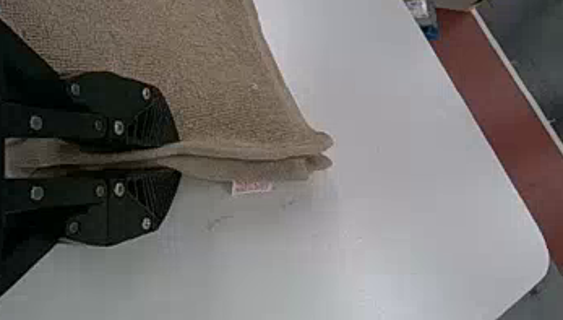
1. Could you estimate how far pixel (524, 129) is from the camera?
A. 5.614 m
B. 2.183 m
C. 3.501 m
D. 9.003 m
B
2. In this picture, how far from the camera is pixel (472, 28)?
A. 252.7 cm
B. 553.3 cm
A
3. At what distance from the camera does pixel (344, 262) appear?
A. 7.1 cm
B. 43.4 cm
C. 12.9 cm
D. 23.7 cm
D
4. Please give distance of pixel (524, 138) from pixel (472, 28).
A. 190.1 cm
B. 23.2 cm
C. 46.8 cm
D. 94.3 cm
D
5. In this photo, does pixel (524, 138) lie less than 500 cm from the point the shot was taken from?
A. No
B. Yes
B
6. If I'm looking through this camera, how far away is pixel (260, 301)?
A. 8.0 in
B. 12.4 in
A
